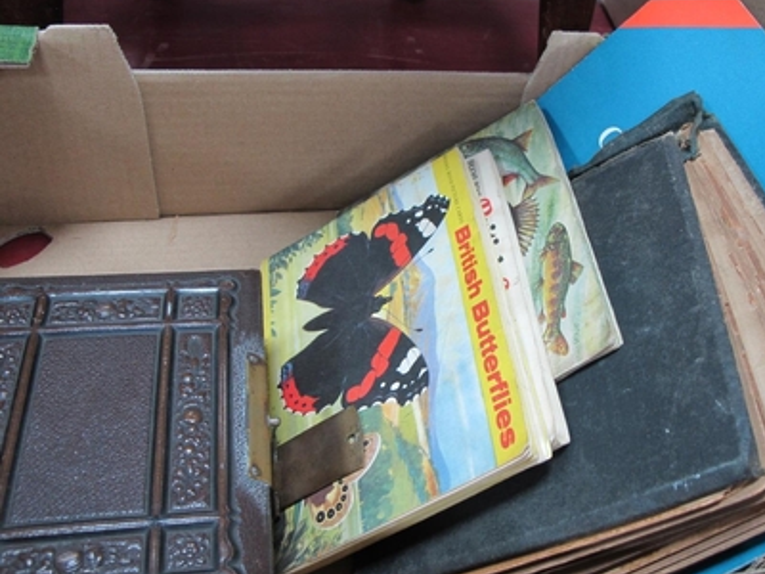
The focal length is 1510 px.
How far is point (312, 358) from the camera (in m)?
0.985
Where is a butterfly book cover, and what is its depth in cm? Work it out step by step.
Pixel: (396, 364)
Edge pixels: (373, 540), (423, 165)
Span in pixels = sqrt((423 - 373)^2 + (540 - 165)^2) = 378 px
Actual span ≈ 23.3 cm
Distance = focal length * actual span / span in pixels = 1510 * 23.3 / 378 = 93.1 cm
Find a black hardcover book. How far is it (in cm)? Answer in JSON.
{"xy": [618, 397], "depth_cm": 84.4}
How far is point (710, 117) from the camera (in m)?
0.926
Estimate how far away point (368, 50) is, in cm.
139.3
